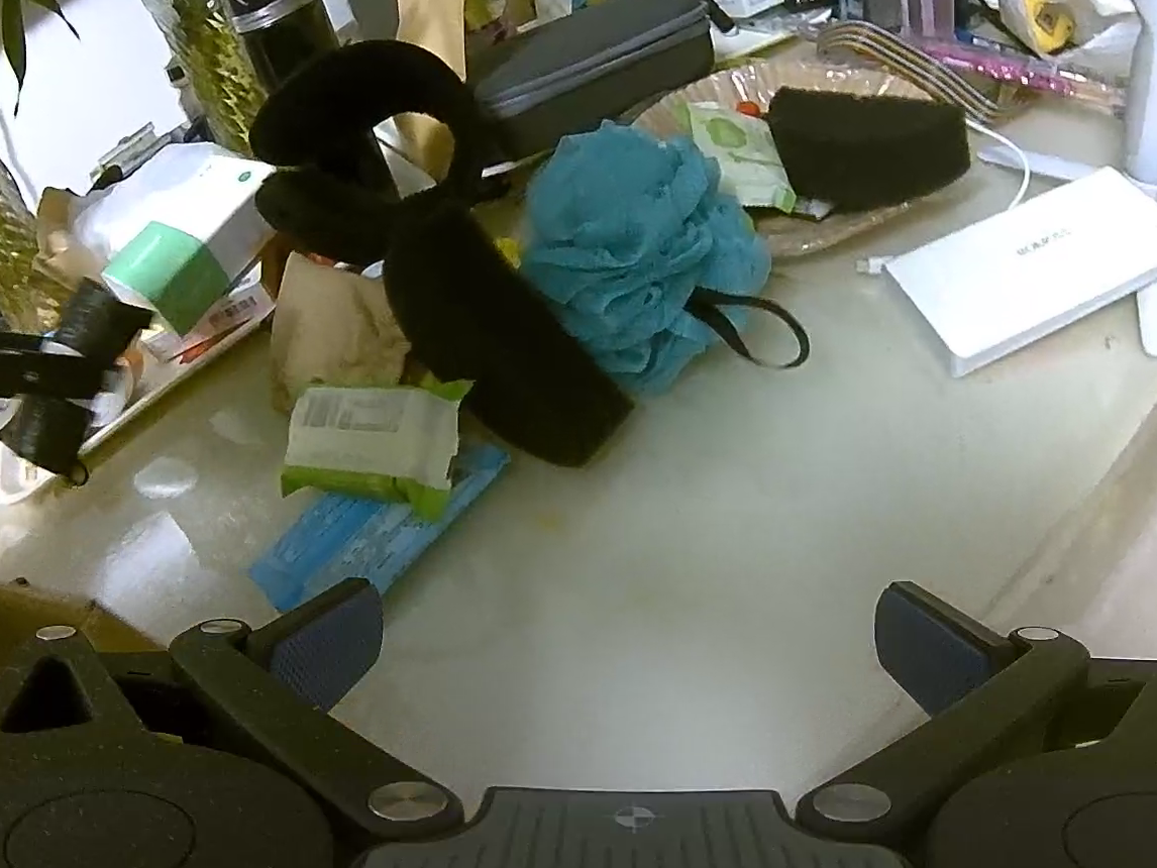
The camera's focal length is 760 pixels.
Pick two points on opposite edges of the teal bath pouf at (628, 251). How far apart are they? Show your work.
True span ≈ 10.8 cm
Opposite edges: (558, 318), (718, 167)
Span in the image = √((718 − 558)² + (318 − 167)²) = 220 px
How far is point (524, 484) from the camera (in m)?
0.359
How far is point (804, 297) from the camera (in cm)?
40.6
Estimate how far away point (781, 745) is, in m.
0.252
